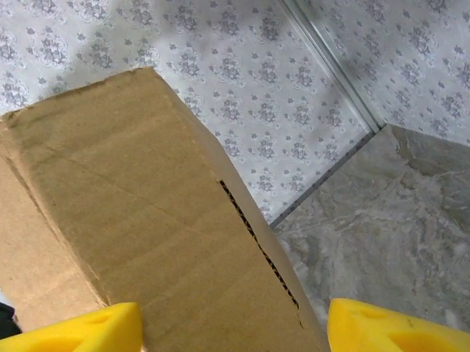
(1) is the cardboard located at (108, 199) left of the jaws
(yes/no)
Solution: yes
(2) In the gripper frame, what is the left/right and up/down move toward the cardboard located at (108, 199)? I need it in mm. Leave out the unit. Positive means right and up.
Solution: -42, 25
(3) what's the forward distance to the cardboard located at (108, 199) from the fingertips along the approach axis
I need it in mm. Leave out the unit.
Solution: 27
